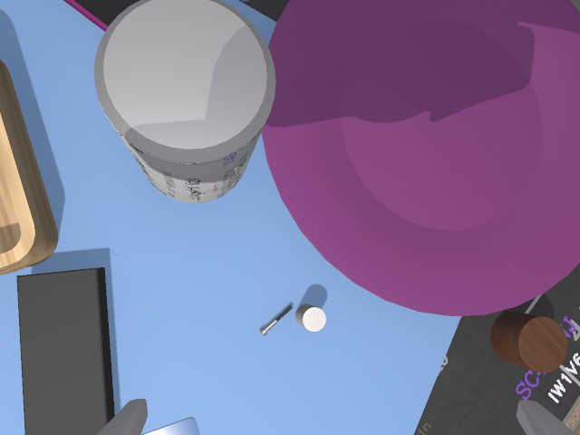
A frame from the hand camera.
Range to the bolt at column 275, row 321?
10.9 inches.
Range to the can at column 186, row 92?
6.4 inches.
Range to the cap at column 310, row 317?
10.4 inches.
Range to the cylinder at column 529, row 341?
11.1 inches.
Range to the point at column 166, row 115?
6.3 inches.
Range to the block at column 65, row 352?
9.4 inches.
